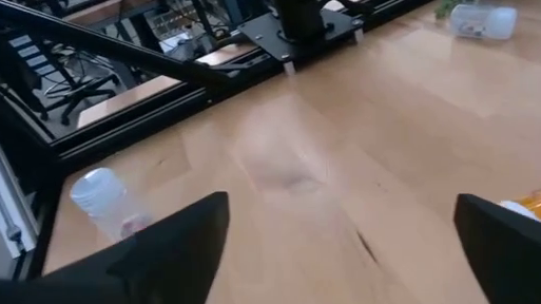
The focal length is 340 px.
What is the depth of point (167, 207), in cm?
30.9
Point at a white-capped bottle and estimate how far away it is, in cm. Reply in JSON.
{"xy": [119, 214], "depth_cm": 27.2}
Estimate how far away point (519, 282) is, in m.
0.079
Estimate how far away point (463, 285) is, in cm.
18.8
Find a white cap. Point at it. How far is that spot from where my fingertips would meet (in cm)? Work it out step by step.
Where the fingertips would meet: at (348, 203), depth ≈ 10.9 cm
White cap: at (98, 189), depth ≈ 25.7 cm
Forward = object depth - fingertip depth = 25.7 - 10.9 = 14.8 cm
Right of the fingertips ≈ -17.5 cm
Down from the fingertips ≈ 1.5 cm
Distance = sqrt(forward^2 + right^2 + down^2) = sqrt(14.8^2 + (-17.5)^2 + 1.5^2) = 23.0 cm
